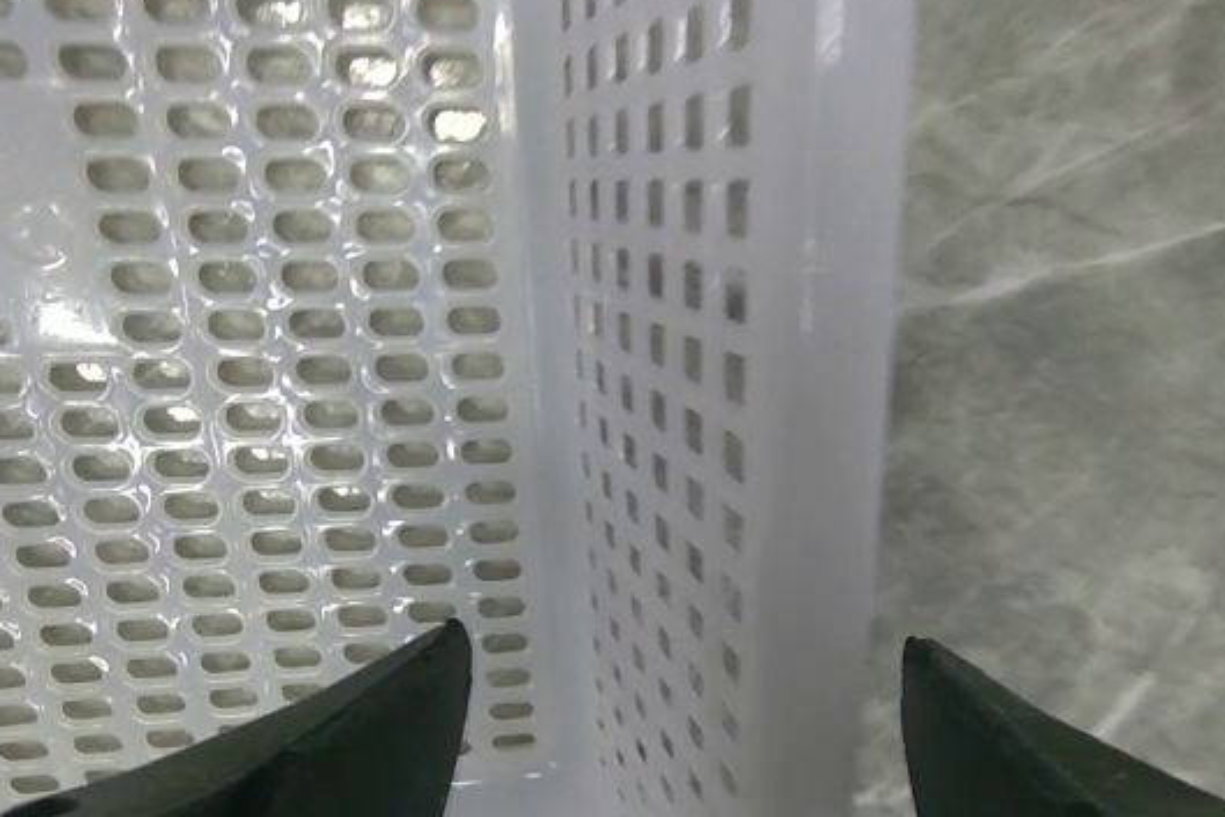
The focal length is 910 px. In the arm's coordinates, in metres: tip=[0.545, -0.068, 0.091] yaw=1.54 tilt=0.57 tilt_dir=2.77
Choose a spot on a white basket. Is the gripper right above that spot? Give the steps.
White basket: pixel (411, 306)
Going straight down, the gripper lands at: (631, 515)
Offset right in the picture ≈ -0.047 m
Offset up in the picture ≈ 0.050 m
Picture right, in the arm's axes = (cos(yaw), sin(yaw)) = (cos(1.54), sin(1.54)) = (0.031, 1.000)
Picture up, in the arm's axes = (-sin(yaw), cos(yaw)) = (-1.000, 0.031)
Move = offset right × picture right + offset up × picture up = -0.047 × (0.031, 1.000) + 0.050 × (-1.000, 0.031) = (-0.051, -0.045) m
New position = tip + move = (0.545, -0.068) + (-0.051, -0.045) = (0.494, -0.113) m
Distance to move = √((-0.051)² + (-0.045)²) = 0.068 m
Lined up (within 0.02 m)? 0.068 ≥ 0.02, so no
